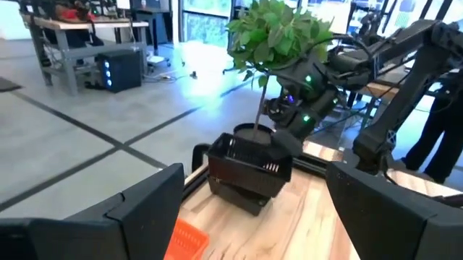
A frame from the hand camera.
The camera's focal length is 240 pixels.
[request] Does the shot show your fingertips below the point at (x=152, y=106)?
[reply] yes
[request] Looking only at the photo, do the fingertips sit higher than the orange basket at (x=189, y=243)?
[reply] yes
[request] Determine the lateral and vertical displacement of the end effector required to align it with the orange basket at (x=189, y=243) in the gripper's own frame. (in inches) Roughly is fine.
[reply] left by 4, down by 11
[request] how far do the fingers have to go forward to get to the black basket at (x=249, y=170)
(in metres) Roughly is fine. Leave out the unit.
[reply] 0.32
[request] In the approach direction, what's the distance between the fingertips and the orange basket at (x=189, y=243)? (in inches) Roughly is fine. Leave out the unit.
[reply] 9
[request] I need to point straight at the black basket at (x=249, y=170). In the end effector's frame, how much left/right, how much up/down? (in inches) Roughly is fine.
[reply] right by 1, down by 7
